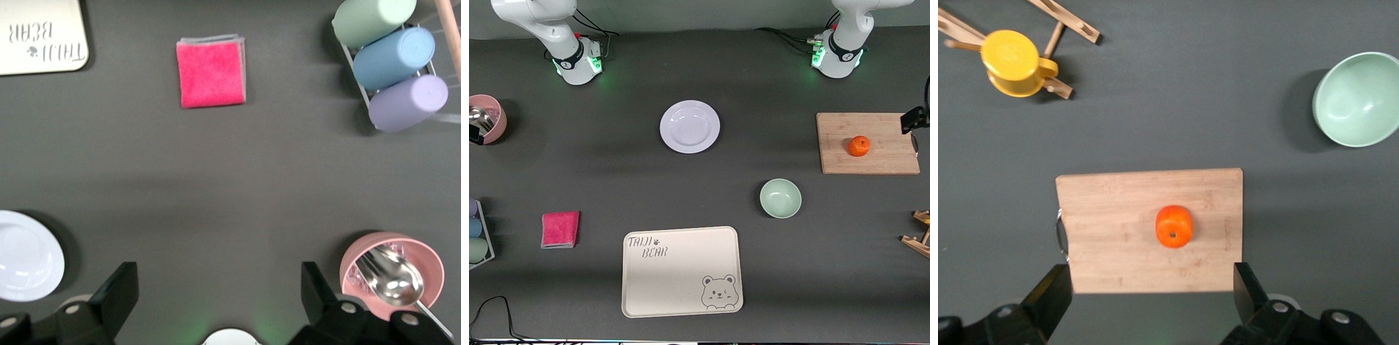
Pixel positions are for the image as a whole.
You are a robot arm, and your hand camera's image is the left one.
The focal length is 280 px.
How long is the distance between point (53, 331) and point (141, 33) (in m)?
0.526

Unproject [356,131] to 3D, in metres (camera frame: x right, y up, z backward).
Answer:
(0.245, 0.083, -0.551)

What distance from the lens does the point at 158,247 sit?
0.626 metres

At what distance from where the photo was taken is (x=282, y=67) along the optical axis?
0.520 m

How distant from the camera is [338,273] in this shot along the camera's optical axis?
63.7 centimetres

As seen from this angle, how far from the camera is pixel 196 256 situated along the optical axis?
2.072 feet

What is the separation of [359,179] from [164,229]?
0.428 meters

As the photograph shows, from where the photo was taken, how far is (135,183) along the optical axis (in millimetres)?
586

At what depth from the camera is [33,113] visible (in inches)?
21.64

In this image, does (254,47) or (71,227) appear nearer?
(254,47)

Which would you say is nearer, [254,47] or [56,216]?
[254,47]

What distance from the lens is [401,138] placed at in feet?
1.817

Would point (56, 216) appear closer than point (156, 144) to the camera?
No

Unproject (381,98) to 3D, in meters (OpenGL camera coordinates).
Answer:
(0.244, 0.123, -0.454)

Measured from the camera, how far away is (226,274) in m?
0.643

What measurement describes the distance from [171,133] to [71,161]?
0.733ft

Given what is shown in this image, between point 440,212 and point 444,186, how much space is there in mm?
57

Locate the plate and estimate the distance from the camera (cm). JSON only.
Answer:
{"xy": [24, 255], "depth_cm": 62.7}
